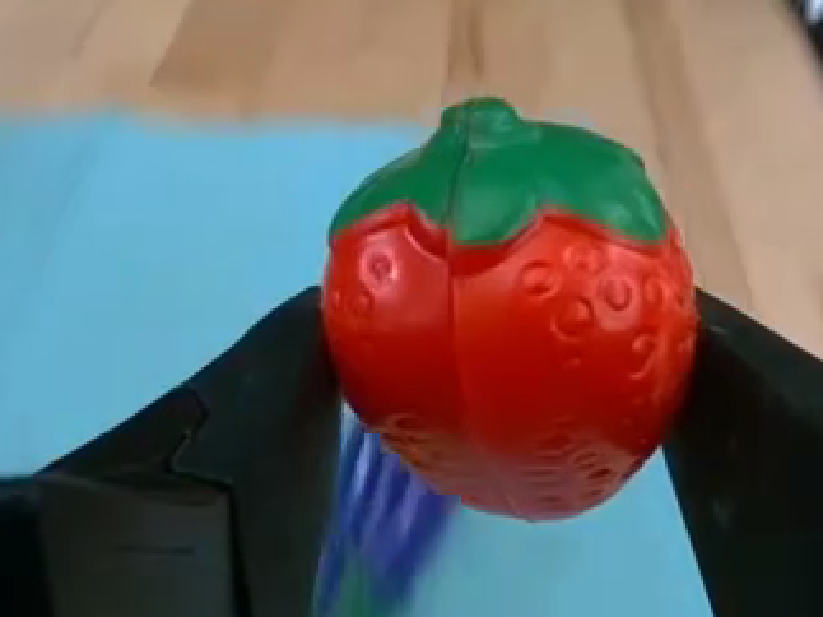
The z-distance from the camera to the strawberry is 0.078 m.
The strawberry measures 0.039 m across.
